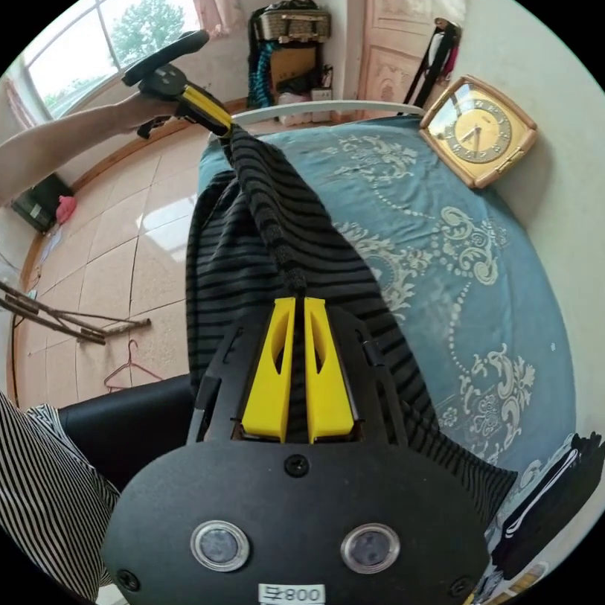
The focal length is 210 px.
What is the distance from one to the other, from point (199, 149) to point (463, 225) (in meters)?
2.49

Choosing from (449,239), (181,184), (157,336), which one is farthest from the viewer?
(181,184)

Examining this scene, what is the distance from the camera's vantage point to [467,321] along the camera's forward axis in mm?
423

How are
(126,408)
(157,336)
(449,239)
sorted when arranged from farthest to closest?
(157,336) → (449,239) → (126,408)

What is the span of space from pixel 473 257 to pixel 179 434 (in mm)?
845

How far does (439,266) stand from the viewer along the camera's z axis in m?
0.48

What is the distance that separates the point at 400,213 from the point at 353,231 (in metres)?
0.17

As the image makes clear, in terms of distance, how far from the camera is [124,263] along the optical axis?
4.123 feet

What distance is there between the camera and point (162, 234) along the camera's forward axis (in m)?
1.33

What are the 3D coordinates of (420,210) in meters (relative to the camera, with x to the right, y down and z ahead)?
(0.358, -0.276, 0.539)

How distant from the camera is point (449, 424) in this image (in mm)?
346

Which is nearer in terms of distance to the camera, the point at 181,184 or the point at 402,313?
the point at 402,313

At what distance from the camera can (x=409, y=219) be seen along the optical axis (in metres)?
0.53

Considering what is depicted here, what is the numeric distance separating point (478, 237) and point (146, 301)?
1.70m

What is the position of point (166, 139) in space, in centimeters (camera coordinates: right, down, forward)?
(-185.6, -224.3, 197.0)

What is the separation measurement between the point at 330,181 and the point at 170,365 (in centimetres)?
115.3

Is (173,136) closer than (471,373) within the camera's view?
No

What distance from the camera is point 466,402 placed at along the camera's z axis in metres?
0.36

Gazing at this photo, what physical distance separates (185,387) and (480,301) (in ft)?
2.39

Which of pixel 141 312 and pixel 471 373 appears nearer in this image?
pixel 471 373

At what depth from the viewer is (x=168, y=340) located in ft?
3.38

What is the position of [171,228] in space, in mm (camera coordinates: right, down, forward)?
(-992, -567, 1346)

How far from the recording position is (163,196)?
1505 millimetres
